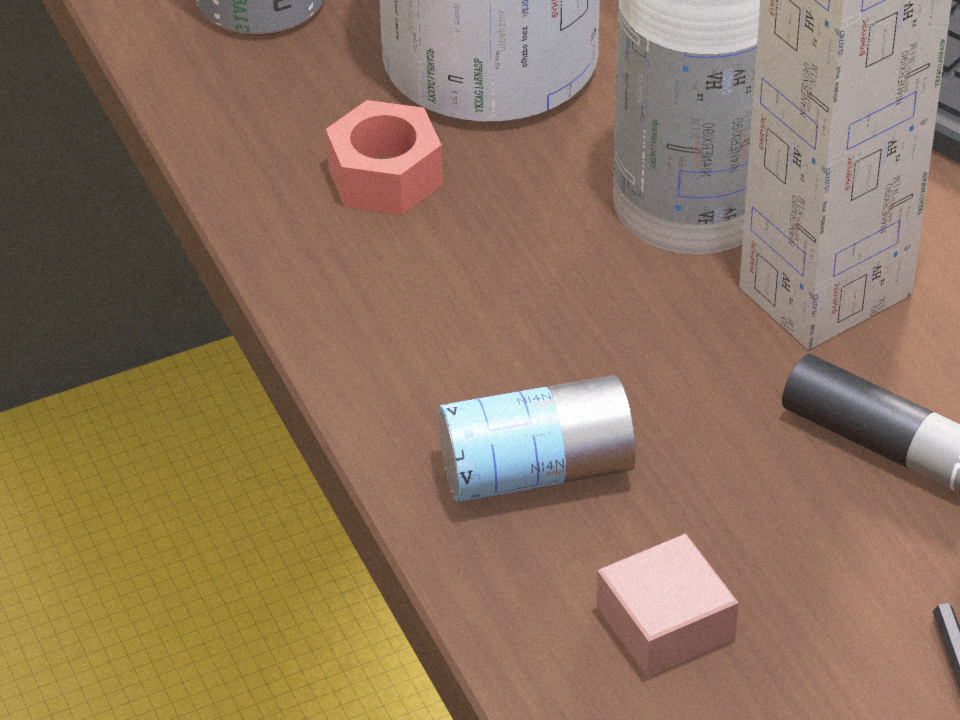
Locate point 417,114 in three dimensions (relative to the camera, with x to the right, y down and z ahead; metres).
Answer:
(-0.024, -0.092, 1.066)

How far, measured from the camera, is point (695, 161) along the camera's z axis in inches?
39.67

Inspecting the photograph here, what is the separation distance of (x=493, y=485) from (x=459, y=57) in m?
0.20

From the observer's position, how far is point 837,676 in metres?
0.90

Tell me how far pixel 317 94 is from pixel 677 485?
0.24 meters

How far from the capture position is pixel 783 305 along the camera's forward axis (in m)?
1.00

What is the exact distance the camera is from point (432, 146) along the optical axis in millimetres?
1053

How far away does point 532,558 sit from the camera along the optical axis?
3.082 ft

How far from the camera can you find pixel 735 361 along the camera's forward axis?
3.286ft

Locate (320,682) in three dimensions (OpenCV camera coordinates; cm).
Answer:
(-9.7, 19.5, 171.4)

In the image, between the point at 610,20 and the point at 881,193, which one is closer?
the point at 881,193

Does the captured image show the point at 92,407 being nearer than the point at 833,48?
No

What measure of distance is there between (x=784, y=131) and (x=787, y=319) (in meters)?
0.08

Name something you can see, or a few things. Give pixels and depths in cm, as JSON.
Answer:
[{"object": "battery", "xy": [536, 438], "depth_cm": 93.8}, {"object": "block", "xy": [666, 604], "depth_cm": 89.9}]

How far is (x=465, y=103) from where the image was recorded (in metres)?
1.08

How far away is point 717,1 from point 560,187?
131 millimetres

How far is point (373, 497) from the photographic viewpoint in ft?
3.15

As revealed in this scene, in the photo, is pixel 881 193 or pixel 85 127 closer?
pixel 881 193
